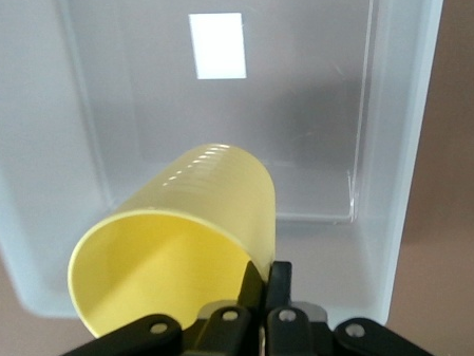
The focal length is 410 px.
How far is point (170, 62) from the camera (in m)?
0.294
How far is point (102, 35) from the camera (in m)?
0.287
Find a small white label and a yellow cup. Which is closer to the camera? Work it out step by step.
Small white label: at (217, 35), depth ≈ 28.3 cm
Yellow cup: at (170, 254), depth ≈ 20.1 cm
Depths: 20.1 < 28.3
Answer: yellow cup
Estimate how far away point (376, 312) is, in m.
0.268
